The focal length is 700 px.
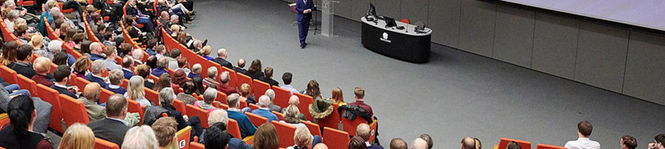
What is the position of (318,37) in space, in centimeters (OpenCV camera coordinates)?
(-29, -74, 1408)

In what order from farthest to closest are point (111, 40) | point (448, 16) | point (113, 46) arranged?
point (448, 16)
point (111, 40)
point (113, 46)

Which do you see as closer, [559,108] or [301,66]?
[559,108]

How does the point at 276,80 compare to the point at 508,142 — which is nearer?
the point at 508,142

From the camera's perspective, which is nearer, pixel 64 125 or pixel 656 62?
pixel 64 125

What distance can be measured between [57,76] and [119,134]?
67.0 inches

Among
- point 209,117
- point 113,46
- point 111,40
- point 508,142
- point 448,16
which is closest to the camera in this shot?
point 209,117

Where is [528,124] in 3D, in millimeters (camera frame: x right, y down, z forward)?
(2400, 629, 8966)

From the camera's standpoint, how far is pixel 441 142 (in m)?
8.14

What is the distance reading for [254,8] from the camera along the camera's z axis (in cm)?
1770

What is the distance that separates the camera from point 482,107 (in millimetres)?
9630

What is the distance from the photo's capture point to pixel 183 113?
6479 mm

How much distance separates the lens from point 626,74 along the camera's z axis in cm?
1051

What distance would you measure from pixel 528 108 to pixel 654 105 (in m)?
1.85

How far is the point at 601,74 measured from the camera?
1087 centimetres

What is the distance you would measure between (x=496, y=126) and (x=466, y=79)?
2326 mm

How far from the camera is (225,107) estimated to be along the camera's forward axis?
7.01 meters

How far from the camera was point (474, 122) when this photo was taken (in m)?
8.95

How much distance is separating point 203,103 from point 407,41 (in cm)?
579

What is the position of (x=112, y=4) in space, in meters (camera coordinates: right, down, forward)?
(-4.55, -1.46, 14.02)

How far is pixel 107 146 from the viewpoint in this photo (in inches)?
156

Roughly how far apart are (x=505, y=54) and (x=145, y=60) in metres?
6.36

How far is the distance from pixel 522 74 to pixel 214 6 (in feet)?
29.7
